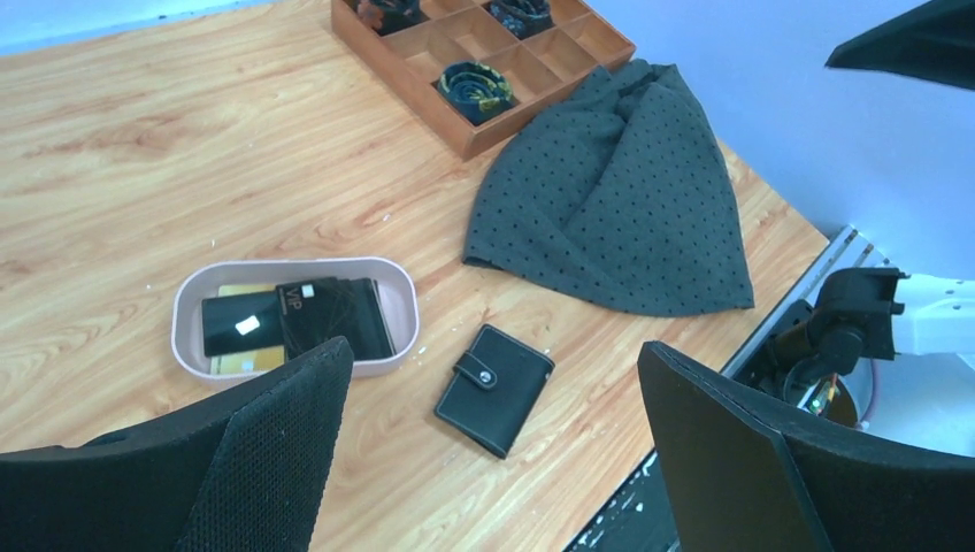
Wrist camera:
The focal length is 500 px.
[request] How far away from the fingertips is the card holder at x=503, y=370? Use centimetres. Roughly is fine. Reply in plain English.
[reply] Measured at the fingertips, my distance to the card holder at x=503, y=370 is 32 centimetres.
